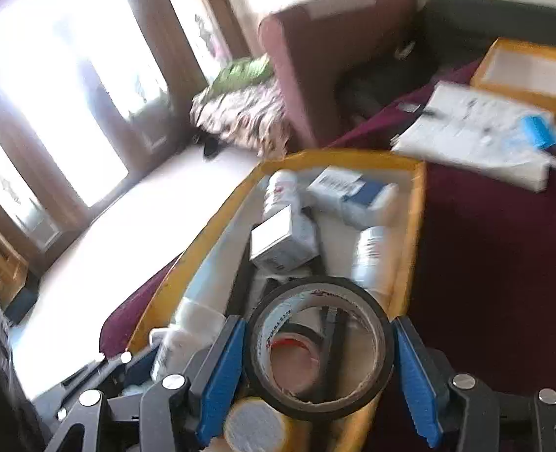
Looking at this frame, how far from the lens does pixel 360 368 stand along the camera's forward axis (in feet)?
0.547

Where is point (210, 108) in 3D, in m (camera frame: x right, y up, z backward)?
(-0.546, 0.914, -2.200)

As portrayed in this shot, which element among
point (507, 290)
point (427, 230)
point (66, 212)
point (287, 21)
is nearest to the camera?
point (507, 290)

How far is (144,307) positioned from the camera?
306 millimetres

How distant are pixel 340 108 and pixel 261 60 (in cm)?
124.1

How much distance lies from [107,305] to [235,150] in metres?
1.492

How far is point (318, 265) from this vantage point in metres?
0.248

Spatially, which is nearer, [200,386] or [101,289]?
[200,386]

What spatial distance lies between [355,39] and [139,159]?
2.336 metres

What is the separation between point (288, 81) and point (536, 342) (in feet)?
4.425

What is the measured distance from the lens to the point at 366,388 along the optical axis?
0.302 ft

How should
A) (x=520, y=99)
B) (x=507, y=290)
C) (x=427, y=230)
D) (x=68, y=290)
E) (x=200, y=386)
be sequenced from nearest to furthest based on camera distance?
(x=200, y=386), (x=507, y=290), (x=427, y=230), (x=520, y=99), (x=68, y=290)

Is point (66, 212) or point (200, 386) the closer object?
point (200, 386)

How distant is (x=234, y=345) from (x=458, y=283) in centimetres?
18.6

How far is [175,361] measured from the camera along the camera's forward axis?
160 mm

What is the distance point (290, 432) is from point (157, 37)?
3.175 meters

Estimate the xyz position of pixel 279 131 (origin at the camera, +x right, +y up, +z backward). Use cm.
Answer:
(0.1, 49.0, -152.5)

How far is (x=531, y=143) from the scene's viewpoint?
257mm

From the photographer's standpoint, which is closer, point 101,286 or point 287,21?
point 287,21

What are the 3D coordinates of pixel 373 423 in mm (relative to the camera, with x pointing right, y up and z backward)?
(58, -127, -157)

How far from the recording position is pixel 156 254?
180.9cm

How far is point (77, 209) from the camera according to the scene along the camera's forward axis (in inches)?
99.34

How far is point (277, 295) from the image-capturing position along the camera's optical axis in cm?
11.9
